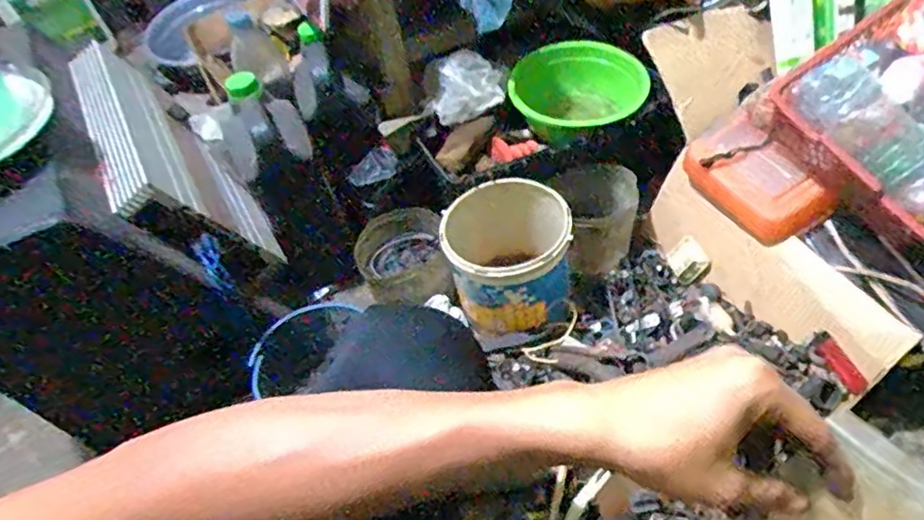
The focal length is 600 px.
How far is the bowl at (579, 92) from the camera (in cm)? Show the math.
Edge pixels: (507, 92), (650, 92)
Physical size ≈ 24.2 cm
Size in the image = 650 - 507 = 143 px
Distance from the camera = focal length × physical size / size in the image = 600 × 24.2 / 143 = 101.5 cm
